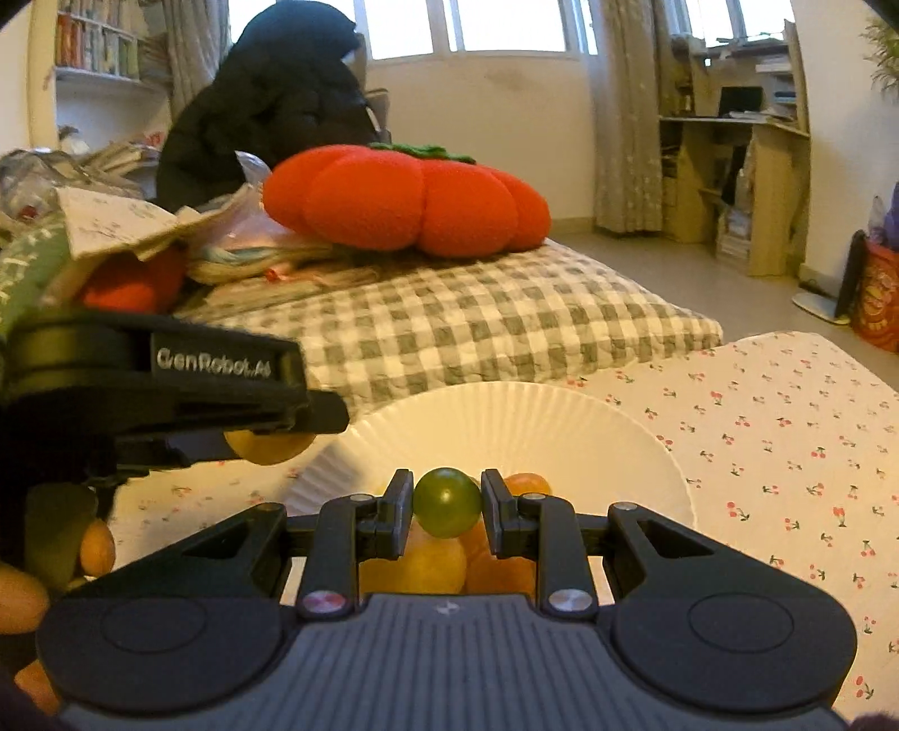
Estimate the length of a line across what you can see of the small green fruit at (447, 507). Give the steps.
Actual size ≈ 2.4 cm
Edge pixels: (445, 467), (449, 538)
Apparent size = √((449 - 445)² + (538 - 467)²) = 71 px
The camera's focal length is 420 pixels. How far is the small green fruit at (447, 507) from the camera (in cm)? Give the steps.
Distance from the camera = focal length × actual size / apparent size = 420 × 2.4 / 71 = 14.2 cm
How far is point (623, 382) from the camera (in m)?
0.336
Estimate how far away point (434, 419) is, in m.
0.275
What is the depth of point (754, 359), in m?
0.345
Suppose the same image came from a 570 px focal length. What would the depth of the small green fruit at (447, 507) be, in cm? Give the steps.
Distance from the camera = focal length × actual size / apparent size = 570 × 2.4 / 71 = 19.3 cm
